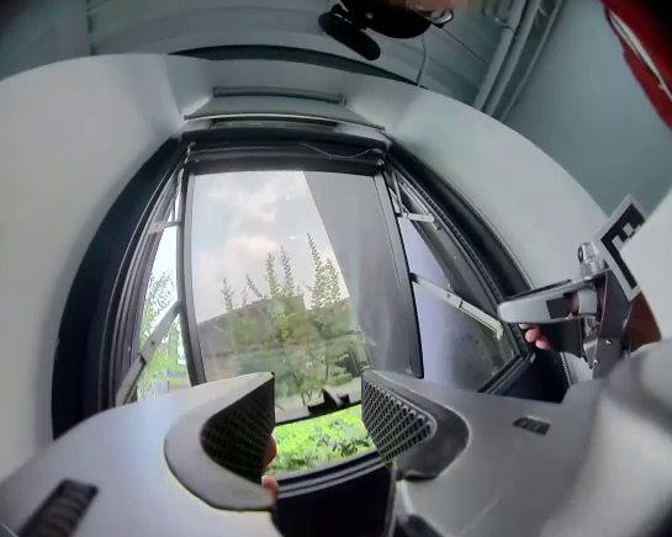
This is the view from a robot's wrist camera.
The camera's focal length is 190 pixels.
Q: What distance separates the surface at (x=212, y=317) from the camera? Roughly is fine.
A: Estimated at 41 centimetres.
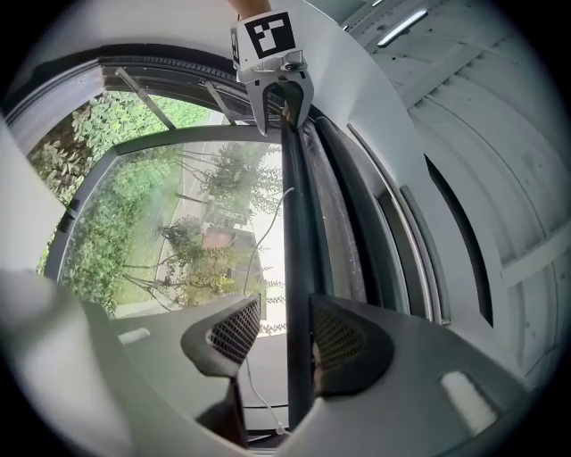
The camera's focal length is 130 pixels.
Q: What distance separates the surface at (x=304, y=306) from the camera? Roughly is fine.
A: Estimated at 10 centimetres.
